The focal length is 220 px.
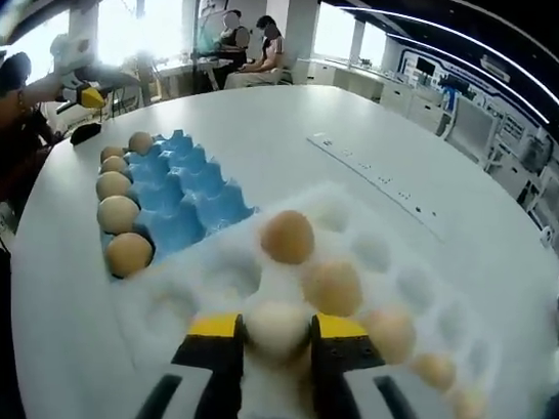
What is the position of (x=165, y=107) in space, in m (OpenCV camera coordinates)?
(-0.326, -0.296, 0.505)

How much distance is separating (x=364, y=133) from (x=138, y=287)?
507mm

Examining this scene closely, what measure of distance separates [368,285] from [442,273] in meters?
0.137

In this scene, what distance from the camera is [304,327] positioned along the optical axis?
0.100 m

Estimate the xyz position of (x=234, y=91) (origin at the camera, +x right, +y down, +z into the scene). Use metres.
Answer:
(-0.147, -0.394, 0.632)

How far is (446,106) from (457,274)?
7.779ft

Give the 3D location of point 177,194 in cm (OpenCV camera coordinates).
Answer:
(-10.3, -1.6, 20.0)

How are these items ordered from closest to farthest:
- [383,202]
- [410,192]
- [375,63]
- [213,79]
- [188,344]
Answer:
[188,344]
[383,202]
[410,192]
[213,79]
[375,63]

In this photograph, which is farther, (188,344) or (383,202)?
(383,202)

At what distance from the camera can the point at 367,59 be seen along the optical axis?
179.26 inches

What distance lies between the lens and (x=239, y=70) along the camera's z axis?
191.7 centimetres

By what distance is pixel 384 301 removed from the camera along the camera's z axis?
0.132 m

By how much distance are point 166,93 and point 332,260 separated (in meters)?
2.813

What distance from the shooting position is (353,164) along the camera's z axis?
337 mm

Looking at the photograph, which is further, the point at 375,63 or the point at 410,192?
the point at 375,63

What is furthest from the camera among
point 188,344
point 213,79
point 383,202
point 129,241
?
point 213,79

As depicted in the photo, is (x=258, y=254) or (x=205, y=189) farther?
(x=205, y=189)

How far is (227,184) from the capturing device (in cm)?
21.0

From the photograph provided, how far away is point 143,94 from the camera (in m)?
0.622

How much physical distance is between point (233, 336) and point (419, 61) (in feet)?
19.634

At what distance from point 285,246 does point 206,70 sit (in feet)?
7.090

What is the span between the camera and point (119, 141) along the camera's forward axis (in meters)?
0.344

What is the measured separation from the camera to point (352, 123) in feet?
1.646
